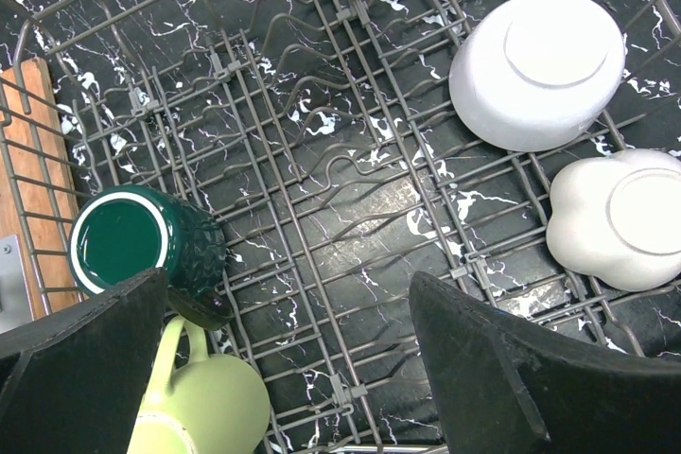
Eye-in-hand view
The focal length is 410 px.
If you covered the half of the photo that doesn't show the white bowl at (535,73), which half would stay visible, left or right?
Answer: Right.
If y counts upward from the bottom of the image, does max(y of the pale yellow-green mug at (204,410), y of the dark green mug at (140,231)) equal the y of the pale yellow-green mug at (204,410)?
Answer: No.
